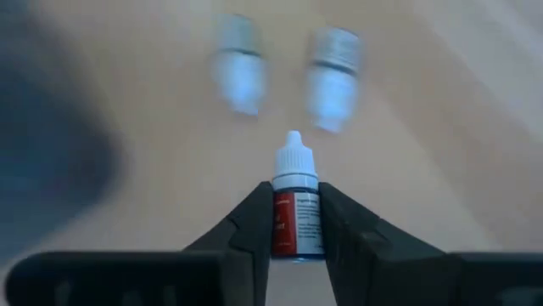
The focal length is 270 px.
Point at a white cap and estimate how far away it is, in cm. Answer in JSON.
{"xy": [294, 164], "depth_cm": 9.8}
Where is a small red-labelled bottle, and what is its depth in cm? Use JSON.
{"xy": [297, 245], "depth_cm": 8.3}
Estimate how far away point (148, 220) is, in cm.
11.6
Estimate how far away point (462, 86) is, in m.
0.13
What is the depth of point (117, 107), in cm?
13.4
